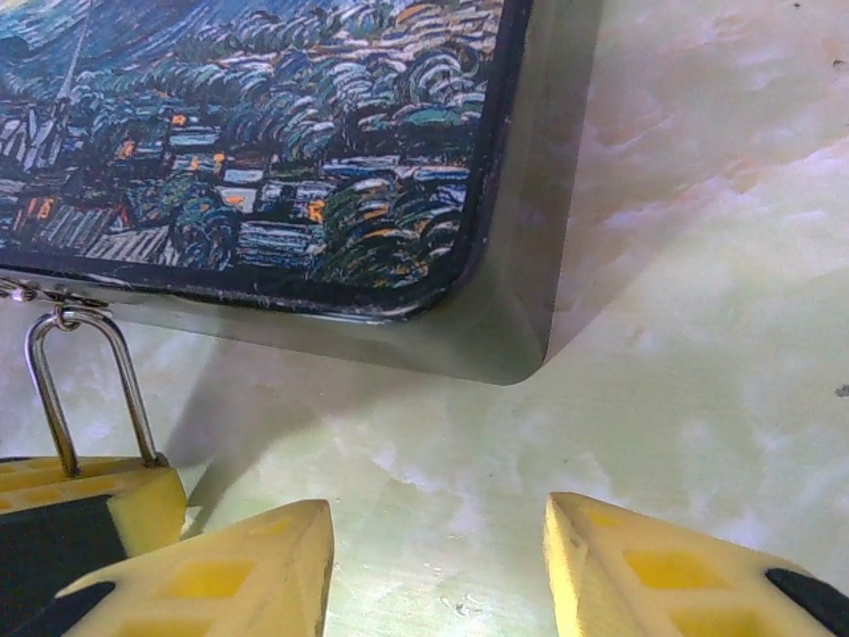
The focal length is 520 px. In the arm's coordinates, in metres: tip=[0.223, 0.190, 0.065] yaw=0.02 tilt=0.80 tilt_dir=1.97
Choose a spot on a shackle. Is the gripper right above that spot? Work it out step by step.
Shackle: pixel (86, 385)
Spot straight below the gripper: (509, 505)
Offset right in the image ~ -0.172 m
Offset up in the image ~ 0.045 m
Image right, in the arm's axes = (cos(yaw), sin(yaw)) = (cos(0.02), sin(0.02)) = (1.000, 0.020)
Image up, in the arm's axes = (-sin(yaw), cos(yaw)) = (-0.020, 1.000)
Move = offset right * image right + offset up * image up = -0.172 * (1.000, 0.020) + 0.045 * (-0.020, 1.000) = (-0.173, 0.042) m
Target = tip + move = (0.223, 0.190) + (-0.173, 0.042) = (0.050, 0.232) m
Length of the move = sqrt((-0.173)**2 + 0.042**2) = 0.178 m
Lined up (within 0.02 m)? 0.178 >= 0.02, so no
